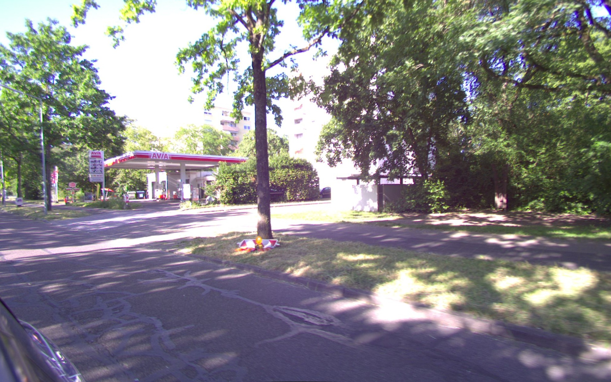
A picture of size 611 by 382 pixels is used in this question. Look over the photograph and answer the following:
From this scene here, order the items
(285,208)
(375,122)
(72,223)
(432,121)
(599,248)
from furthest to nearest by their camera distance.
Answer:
1. (285,208)
2. (72,223)
3. (432,121)
4. (375,122)
5. (599,248)

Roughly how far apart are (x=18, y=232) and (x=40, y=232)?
92cm

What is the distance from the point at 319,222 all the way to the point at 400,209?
5352 mm

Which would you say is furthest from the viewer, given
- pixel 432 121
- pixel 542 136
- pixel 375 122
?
pixel 542 136

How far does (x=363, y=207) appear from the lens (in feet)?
61.6

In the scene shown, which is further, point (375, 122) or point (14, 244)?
point (375, 122)

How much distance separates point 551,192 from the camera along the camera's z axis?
16.5 metres

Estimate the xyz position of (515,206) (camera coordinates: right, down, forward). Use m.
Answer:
(11.90, 0.91, 17.63)

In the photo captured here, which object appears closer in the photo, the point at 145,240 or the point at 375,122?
the point at 145,240

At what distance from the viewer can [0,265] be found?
7.19 meters

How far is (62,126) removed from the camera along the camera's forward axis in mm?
23435

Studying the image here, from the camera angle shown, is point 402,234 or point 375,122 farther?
point 375,122

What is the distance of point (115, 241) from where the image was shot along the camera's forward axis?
36.6 ft

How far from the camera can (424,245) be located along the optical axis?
25.6ft

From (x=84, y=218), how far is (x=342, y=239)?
20.8m

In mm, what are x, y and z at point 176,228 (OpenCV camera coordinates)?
(-5462, 1642, 13976)

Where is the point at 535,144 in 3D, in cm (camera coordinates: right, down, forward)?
(1417, -267, 1914)

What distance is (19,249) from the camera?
32.2ft

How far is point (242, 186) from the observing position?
27409mm

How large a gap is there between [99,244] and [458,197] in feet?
57.2

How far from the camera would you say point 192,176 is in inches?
1947

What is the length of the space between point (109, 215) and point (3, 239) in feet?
41.5

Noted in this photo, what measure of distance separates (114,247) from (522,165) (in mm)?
20684
